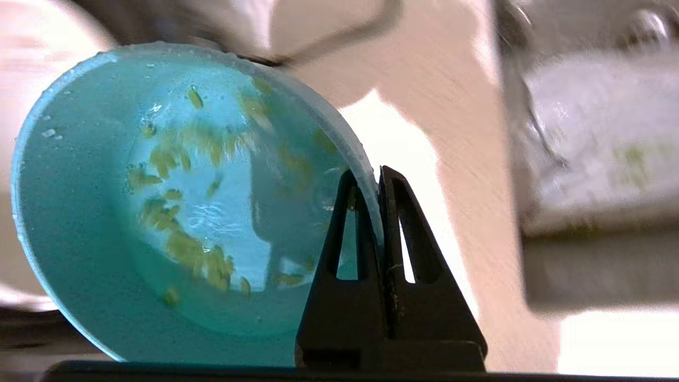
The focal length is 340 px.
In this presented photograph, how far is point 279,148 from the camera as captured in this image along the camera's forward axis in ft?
0.46

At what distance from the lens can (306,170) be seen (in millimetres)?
143

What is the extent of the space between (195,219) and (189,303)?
0.127 ft

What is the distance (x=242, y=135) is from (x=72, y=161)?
62 millimetres

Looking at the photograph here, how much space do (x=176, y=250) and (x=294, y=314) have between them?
0.202 ft

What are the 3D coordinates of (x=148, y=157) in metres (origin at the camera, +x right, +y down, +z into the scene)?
(-0.082, -0.015, 0.145)

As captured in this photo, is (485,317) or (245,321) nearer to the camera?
(245,321)

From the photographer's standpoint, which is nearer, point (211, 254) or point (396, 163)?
point (211, 254)

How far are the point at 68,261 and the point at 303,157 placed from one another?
3.99 inches

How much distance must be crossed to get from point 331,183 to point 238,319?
0.251 ft

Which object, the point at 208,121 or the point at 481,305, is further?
the point at 481,305

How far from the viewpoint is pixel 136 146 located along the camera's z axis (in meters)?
0.14

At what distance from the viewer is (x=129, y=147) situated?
0.14m

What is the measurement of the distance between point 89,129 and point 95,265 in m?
0.06

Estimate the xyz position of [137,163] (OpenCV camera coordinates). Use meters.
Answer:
(-0.087, -0.012, 0.145)

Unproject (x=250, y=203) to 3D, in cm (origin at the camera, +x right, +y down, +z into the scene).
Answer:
(-4.0, 0.5, 15.0)

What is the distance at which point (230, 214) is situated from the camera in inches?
6.00

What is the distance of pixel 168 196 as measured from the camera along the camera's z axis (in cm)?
15.2

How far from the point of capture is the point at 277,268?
0.514 feet

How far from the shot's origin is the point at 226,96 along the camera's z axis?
13.2cm

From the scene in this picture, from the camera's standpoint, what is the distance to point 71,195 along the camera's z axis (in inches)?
5.18
